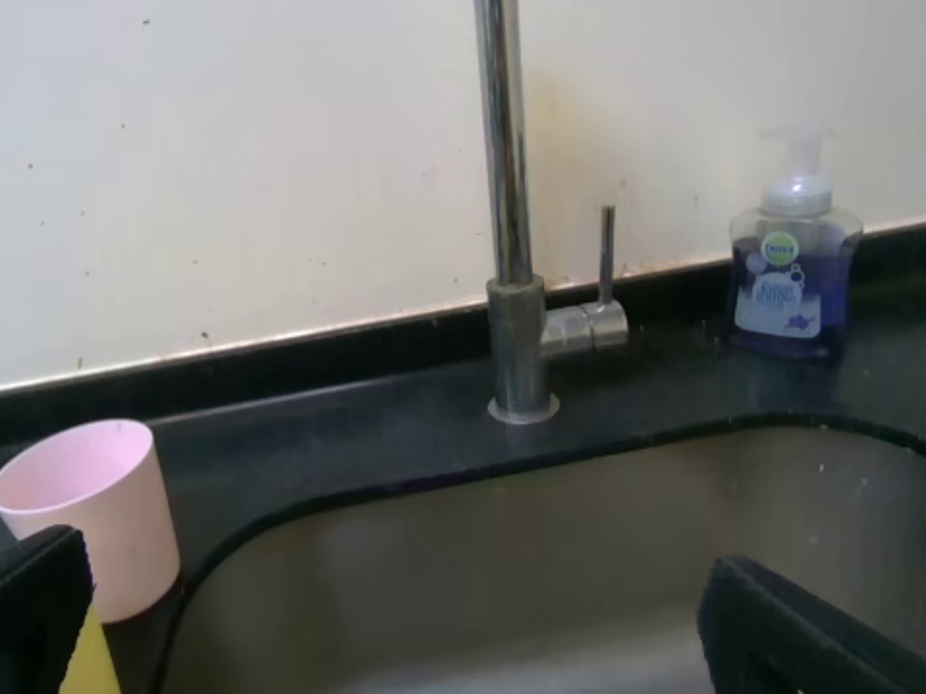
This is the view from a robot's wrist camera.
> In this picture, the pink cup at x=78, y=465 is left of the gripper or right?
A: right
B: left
B
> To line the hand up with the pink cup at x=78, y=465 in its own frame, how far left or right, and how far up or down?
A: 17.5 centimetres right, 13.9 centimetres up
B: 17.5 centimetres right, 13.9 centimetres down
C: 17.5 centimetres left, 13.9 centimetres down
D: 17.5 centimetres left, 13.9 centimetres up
C
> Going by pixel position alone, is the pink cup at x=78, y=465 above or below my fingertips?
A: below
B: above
B
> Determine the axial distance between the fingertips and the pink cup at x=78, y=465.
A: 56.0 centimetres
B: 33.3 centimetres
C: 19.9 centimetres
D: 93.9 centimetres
C
